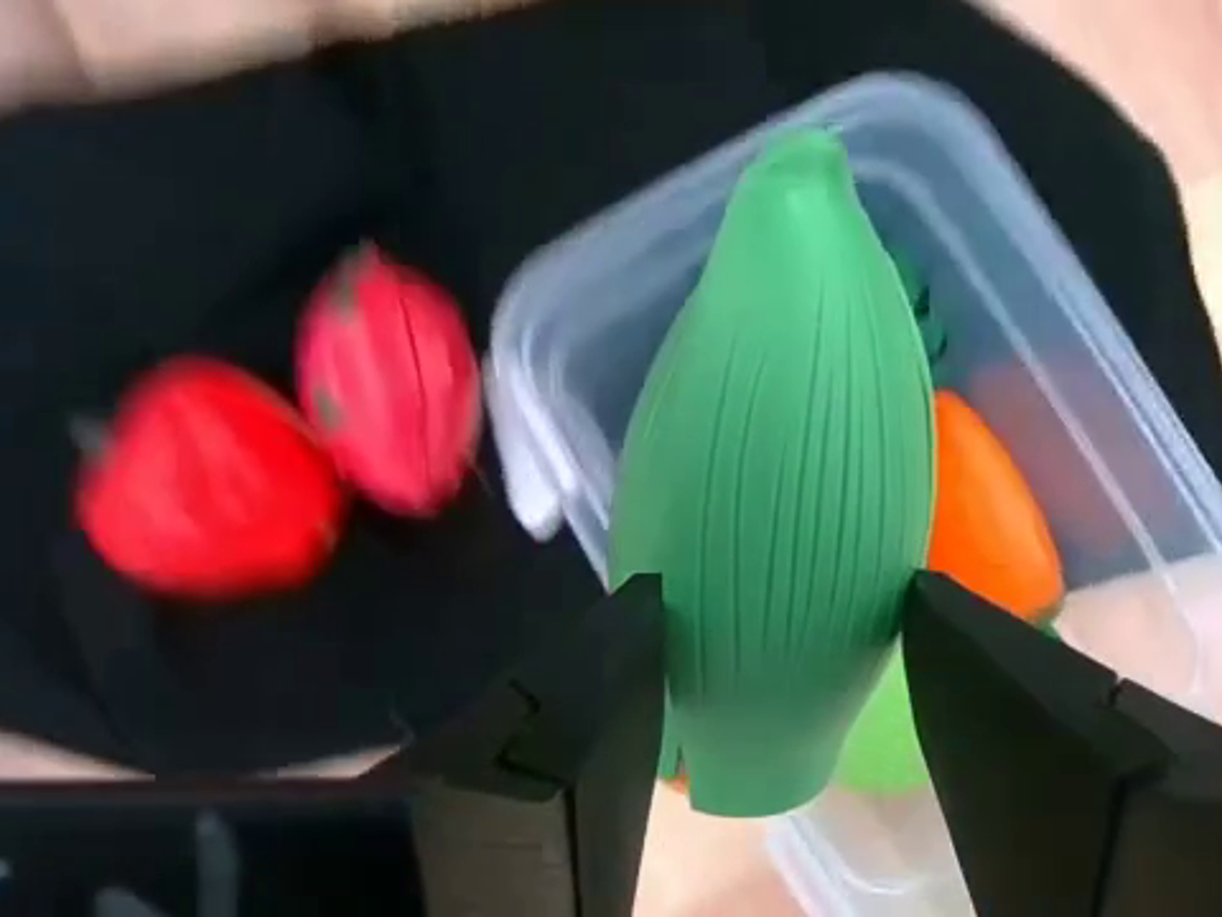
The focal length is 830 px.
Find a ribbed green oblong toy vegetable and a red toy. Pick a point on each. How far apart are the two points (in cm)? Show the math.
Ribbed green oblong toy vegetable: pixel (772, 497), depth ≈ 9.4 cm
Red toy: pixel (207, 500), depth ≈ 20.7 cm
Gap across the image ≈ 13.5 cm
Depth gap = 20.7 - 9.4 = 11.3 cm
Straight-line distance = √(gap across the image² + depth gap²) = √(13.5² + 11.3²) = 17.6 cm
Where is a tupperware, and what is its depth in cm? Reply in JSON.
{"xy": [1174, 620], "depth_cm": 26.3}
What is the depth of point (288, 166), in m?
0.255
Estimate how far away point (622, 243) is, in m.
0.182
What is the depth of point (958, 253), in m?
0.206
